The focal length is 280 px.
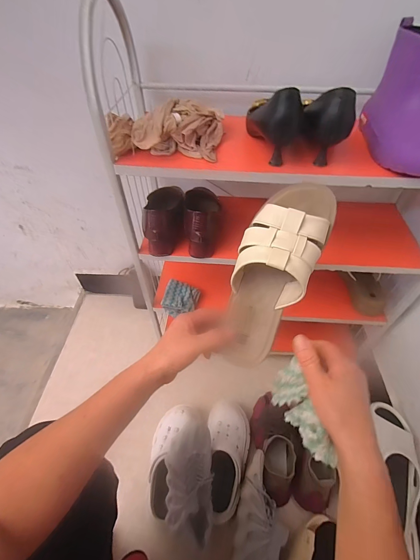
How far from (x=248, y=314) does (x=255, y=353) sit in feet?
0.163

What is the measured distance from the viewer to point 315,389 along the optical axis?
0.292 metres

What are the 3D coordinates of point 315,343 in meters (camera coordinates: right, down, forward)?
(0.133, 0.080, 0.349)

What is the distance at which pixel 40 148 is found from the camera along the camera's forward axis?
2.410 ft

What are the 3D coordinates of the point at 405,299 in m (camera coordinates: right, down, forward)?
(0.460, 0.045, 0.652)

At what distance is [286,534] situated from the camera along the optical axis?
1.863 feet

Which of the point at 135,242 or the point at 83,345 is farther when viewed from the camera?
the point at 83,345

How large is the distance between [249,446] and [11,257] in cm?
99.8

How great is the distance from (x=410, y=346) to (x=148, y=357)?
653 mm

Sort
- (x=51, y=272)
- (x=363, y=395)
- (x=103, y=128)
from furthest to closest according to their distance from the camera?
(x=51, y=272) > (x=103, y=128) > (x=363, y=395)

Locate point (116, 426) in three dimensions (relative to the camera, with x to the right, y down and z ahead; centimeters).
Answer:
(-10.8, 16.9, 32.0)

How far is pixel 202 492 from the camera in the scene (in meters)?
0.594

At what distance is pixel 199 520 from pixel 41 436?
459 millimetres

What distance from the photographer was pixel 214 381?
0.855 m

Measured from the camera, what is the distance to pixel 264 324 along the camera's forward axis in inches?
13.74

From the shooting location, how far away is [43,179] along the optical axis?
2.532ft

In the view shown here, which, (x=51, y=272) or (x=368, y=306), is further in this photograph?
(x=51, y=272)

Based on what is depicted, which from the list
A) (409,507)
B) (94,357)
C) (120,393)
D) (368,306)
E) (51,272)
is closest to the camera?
(120,393)

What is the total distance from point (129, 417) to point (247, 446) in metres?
0.503

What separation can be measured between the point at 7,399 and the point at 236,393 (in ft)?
2.676

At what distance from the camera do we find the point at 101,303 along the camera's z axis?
1028 mm

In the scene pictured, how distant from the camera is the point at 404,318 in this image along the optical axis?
2.268 ft
